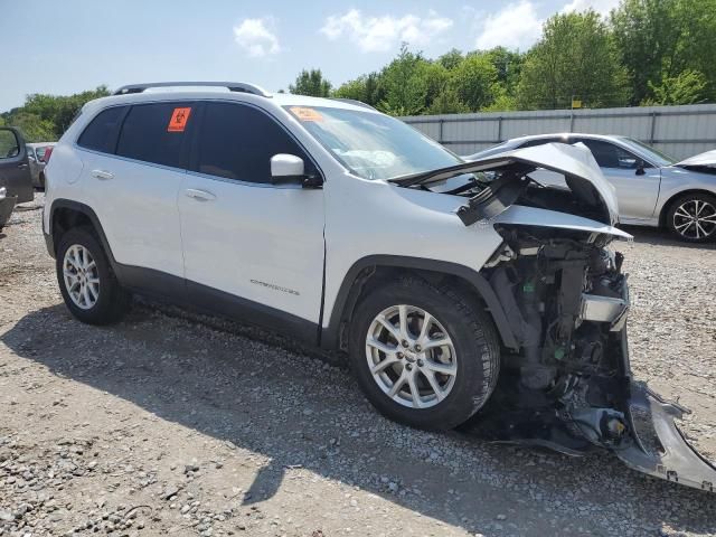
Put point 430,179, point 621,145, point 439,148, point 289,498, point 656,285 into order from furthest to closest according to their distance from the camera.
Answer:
point 621,145 > point 656,285 > point 439,148 > point 430,179 > point 289,498

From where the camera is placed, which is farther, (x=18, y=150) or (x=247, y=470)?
(x=18, y=150)

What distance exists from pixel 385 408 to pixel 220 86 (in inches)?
101

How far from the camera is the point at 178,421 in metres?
3.42

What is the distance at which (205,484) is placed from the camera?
9.21 feet

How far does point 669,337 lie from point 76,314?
16.6 feet

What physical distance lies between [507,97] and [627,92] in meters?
13.0

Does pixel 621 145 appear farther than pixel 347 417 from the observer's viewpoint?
Yes

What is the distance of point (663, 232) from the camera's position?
9930 millimetres

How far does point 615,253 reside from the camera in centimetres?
351

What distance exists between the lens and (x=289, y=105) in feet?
12.6

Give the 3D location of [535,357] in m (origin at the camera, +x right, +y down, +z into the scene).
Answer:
(0.93, 0.47, 3.00)

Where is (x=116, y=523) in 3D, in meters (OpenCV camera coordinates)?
(-1.07, 1.13, 2.55)

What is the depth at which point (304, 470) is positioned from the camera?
2932 mm

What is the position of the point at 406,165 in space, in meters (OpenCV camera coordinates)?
(0.32, -0.69, 3.81)

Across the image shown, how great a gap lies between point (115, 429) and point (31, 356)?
5.09ft

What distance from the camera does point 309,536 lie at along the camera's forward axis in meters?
2.46

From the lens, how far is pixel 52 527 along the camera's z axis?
2.52 meters

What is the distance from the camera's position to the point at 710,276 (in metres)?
6.66

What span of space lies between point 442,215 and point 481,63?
214 feet

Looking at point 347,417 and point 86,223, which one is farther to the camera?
point 86,223

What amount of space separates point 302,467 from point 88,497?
102cm

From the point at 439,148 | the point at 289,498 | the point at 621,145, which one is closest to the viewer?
the point at 289,498
